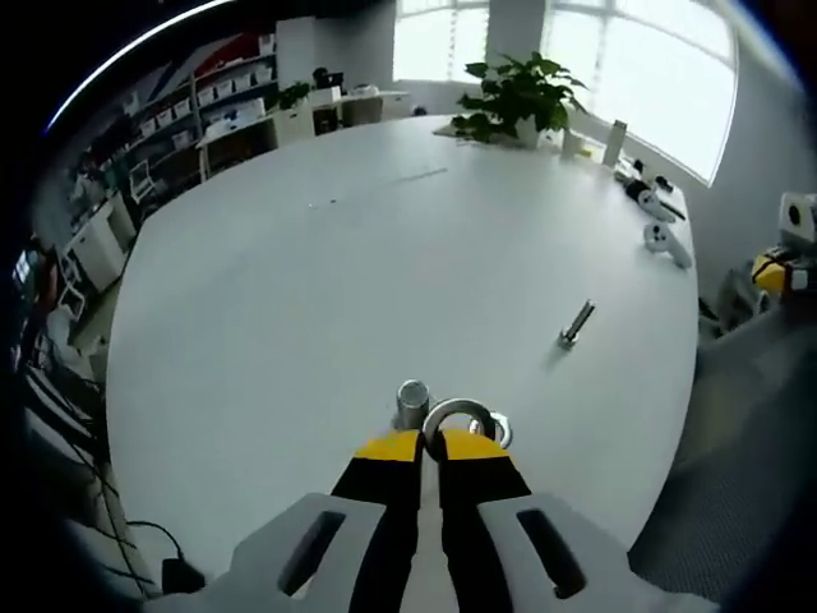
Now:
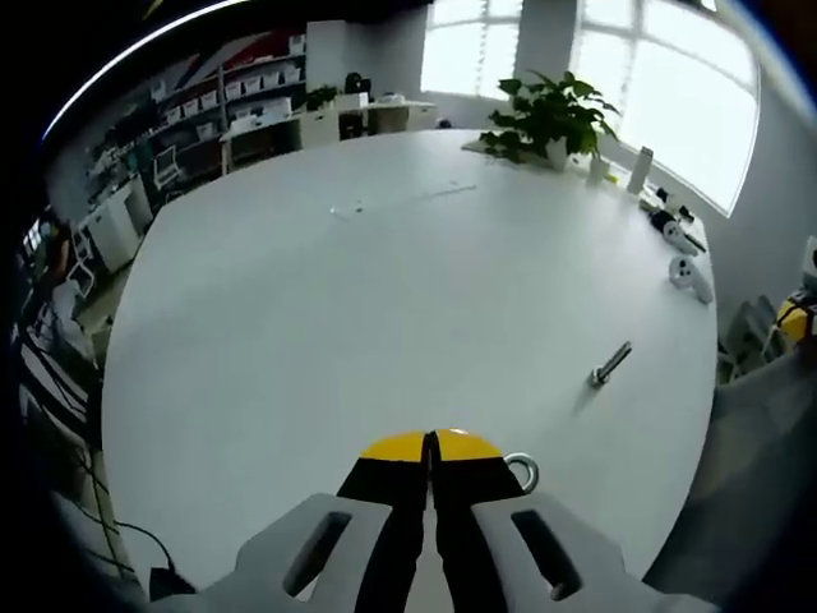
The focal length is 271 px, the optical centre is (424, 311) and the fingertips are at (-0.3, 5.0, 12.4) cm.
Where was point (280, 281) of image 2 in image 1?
[265, 273]
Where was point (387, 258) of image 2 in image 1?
[364, 242]
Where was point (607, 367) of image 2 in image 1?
[573, 326]
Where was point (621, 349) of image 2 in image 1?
[584, 307]
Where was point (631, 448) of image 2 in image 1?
[608, 406]
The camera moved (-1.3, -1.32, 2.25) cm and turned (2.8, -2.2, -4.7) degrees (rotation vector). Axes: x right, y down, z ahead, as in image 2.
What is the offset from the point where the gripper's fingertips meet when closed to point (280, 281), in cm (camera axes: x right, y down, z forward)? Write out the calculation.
Match in image 1: (265, 273)
Lens distortion: too large to triangulate
Estimated depth ~ 28.9 cm
Right of the camera ~ -17.3 cm
Down from the camera ~ -3.5 cm
From the fingertips = (right, down, depth) - fingertips = (-17.3, -3.5, 28.9) - (-0.3, 5.0, 12.4) = (-17.0, -8.5, 16.5) cm
Would the fingertips close on that exact spot? no
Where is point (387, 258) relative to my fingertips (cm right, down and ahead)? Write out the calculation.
Match in image 1: (364, 242)
Lens distortion: small
Corrected for the turn = (364, 242) rotated by (-2.8, 2.2, 4.7) degrees = (381, 252)
Disparity in x = 381 - 387 = -6 px, too small to triangulate
Estimated depth ~ 32.7 cm
Right of the camera ~ -4.6 cm
Down from the camera ~ -6.5 cm
From the fingertips = (right, down, depth) - fingertips = (-4.6, -6.5, 32.7) - (-0.3, 5.0, 12.4) = (-4.3, -11.5, 20.3) cm
Would the fingertips close on that exact spot? no
